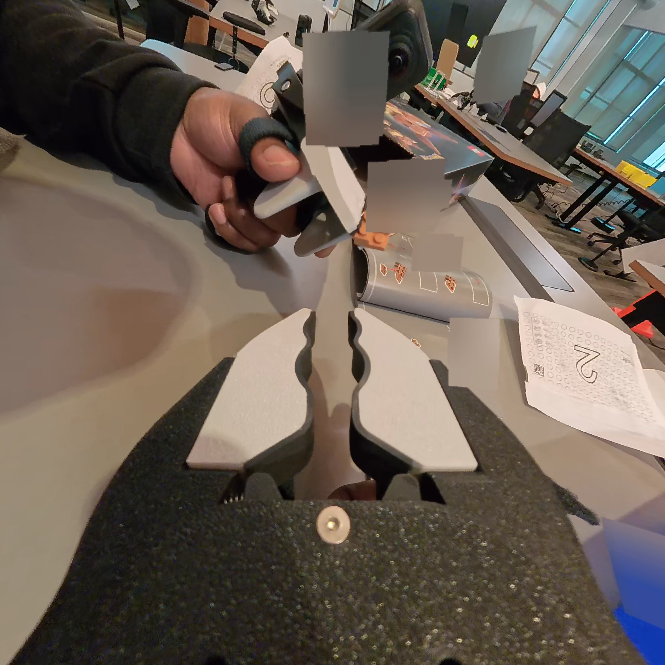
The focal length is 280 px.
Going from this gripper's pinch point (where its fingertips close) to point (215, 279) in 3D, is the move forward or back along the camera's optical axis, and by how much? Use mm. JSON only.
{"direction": "forward", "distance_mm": 75}

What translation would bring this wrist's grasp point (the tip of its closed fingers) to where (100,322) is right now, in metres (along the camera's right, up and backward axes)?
(-0.140, -0.003, -0.026)

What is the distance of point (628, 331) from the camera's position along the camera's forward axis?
419mm

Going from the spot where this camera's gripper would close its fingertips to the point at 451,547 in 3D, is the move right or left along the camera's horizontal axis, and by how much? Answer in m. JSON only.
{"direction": "right", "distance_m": 0.020}

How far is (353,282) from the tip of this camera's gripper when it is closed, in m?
0.138

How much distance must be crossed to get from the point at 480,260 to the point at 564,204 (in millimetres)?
5858

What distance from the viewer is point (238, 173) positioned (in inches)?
7.69

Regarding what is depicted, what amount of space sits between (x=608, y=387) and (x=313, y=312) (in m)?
0.355

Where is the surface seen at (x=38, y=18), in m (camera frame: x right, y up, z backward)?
(-0.209, 0.223, -0.198)

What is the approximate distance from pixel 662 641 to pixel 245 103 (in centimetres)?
36.0

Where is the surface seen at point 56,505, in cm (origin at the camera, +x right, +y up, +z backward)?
(-11.6, -7.3, -11.7)

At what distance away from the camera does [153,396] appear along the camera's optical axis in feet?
0.507

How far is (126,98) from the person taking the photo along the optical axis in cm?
19.6

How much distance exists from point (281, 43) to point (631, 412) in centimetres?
58.0

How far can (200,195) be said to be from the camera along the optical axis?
0.685 feet

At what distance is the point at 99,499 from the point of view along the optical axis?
122 millimetres

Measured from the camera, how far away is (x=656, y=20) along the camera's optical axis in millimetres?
4738

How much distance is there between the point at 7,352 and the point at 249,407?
0.526ft

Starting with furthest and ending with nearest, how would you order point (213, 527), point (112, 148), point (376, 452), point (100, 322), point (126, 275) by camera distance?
point (112, 148), point (126, 275), point (100, 322), point (376, 452), point (213, 527)

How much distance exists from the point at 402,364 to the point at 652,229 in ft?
16.209

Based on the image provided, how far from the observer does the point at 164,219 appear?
0.240 m

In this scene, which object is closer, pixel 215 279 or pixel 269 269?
pixel 215 279

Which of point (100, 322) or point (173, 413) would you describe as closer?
point (173, 413)

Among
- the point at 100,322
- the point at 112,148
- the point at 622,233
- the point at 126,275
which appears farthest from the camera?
the point at 622,233

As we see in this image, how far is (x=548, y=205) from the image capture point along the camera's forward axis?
441.2cm

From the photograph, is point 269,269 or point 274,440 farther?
point 269,269

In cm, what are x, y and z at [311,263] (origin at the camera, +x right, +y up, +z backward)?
(-2.0, 6.7, -27.0)
